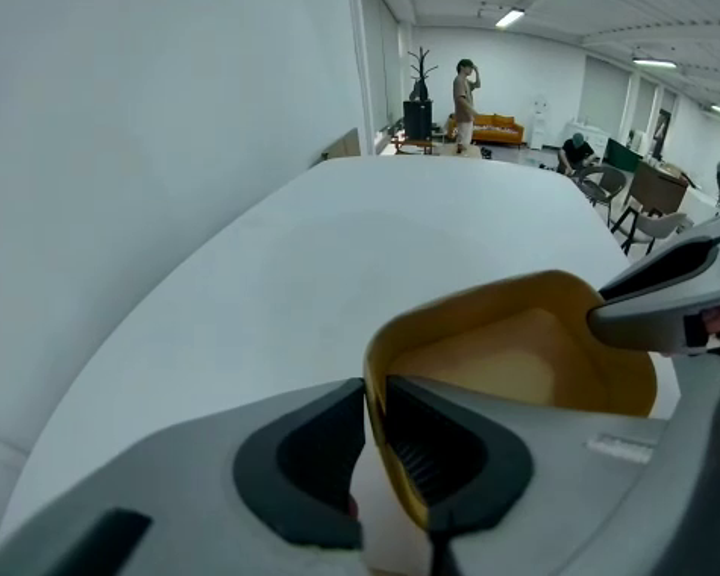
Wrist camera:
What's the depth to the person @ x=463, y=105? Round it. Spell it out. Two hundred twenty-nine centimetres
The spot at pixel x=356, y=67: more than 80 centimetres from the lens or not? Write 1 for yes and 0 for no. 1
If I'm looking through this camera, how far away is the spot at pixel x=363, y=272? Round it. Spell it out. Twenty-four centimetres
Ranking the spot at pixel x=446, y=373 and the spot at pixel x=437, y=135 by distance from the camera, which comes out farther? The spot at pixel x=437, y=135
